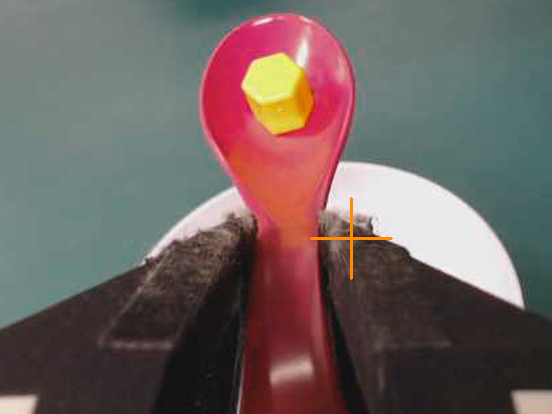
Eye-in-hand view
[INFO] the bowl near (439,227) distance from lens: 13.7 inches
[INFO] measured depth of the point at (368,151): 18.0 inches
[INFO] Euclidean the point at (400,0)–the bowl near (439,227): 9.1 inches
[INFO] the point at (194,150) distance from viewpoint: 19.2 inches
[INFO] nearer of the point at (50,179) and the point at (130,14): the point at (50,179)
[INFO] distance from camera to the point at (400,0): 21.1 inches
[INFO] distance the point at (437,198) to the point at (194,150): 7.2 inches
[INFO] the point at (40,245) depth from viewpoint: 18.3 inches
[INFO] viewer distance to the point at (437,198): 13.5 inches
